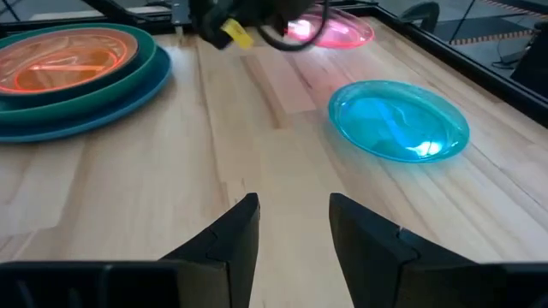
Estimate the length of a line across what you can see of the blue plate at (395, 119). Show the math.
True span ≈ 15.8 cm
Opposite edges: (330, 104), (468, 139)
Apparent span = sqrt((468 - 330)^2 + (139 - 104)^2) = 142 px
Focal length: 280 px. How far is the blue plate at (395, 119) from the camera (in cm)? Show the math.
Distance = focal length * true span / apparent span = 280 * 15.8 / 142 = 31.2 cm
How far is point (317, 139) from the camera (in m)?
0.315
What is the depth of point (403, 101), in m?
0.367
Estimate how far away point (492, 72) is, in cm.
39.9
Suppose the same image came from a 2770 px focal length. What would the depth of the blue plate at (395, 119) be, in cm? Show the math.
Distance = focal length * true span / apparent span = 2770 * 15.8 / 142 = 308.2 cm
